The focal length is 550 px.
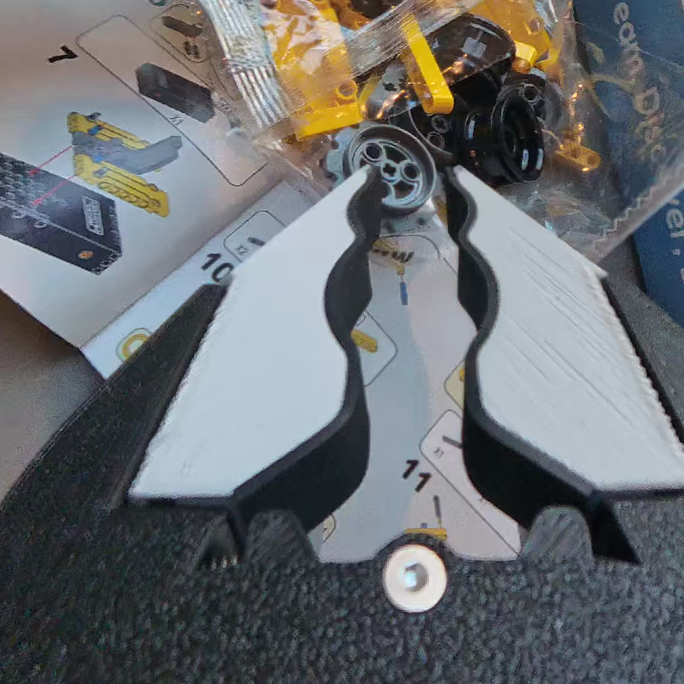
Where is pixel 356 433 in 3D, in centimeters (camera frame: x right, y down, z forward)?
(0.3, 1.1, 7.6)

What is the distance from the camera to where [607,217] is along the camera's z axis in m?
0.216

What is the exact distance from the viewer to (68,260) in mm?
166

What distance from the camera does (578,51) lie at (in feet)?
0.693

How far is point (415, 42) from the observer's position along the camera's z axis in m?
0.152

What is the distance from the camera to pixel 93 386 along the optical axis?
0.183 meters

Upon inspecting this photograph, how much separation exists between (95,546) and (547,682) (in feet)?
0.153

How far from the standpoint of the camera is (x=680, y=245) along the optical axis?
0.636 ft

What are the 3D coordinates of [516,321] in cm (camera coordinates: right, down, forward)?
(2.8, -0.4, 8.5)

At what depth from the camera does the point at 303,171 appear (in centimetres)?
16.7

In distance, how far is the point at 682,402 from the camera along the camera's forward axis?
2.81 inches

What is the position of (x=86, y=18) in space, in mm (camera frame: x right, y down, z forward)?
(-83, -106, 174)

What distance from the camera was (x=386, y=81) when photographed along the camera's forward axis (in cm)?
15.7

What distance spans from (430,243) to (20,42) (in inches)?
5.67

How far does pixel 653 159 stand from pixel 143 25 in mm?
195
